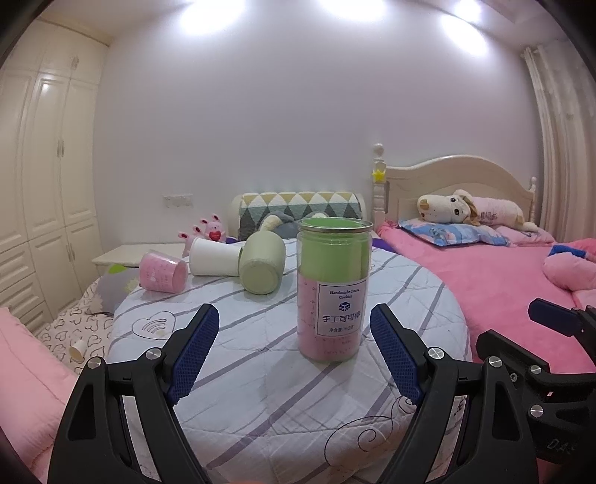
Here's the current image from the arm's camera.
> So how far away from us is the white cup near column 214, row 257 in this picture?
0.374 m.
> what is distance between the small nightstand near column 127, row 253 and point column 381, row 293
1.597 m.
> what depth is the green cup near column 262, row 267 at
0.324 m.
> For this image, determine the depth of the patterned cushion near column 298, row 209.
1.191 m.
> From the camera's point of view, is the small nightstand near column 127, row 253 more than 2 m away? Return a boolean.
False
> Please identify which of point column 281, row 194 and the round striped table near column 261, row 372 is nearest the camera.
The round striped table near column 261, row 372.
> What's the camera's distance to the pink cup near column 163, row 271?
0.310 m.
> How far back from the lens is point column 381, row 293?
0.317 m.
